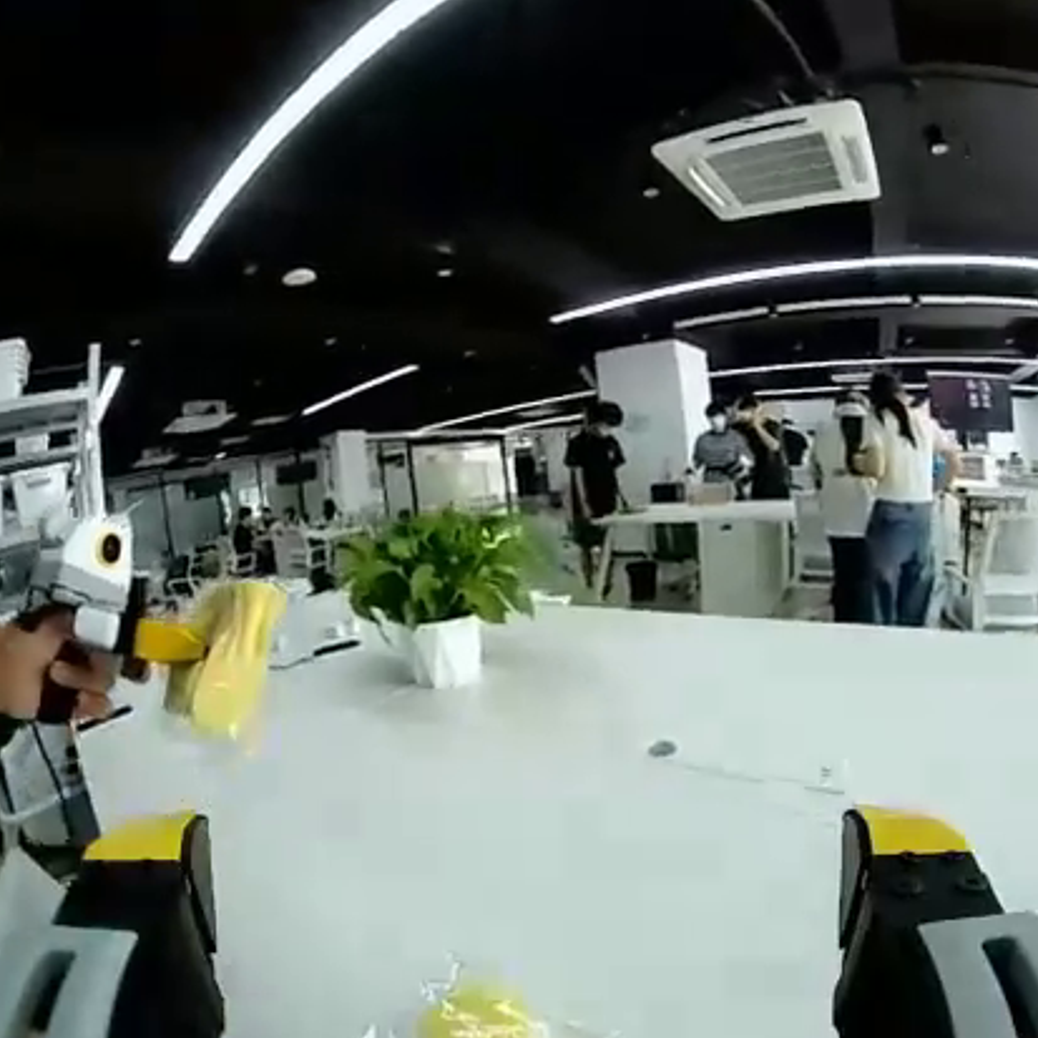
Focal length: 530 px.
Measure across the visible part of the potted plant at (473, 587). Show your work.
Actual span ≈ 27.6 cm
Endpoints: (377, 620), (525, 570)
Span in the image = √((525 − 377)² + (620 − 570)²) = 156 px
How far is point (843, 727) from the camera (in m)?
0.604
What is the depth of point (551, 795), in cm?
57.5
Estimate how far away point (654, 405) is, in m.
5.059
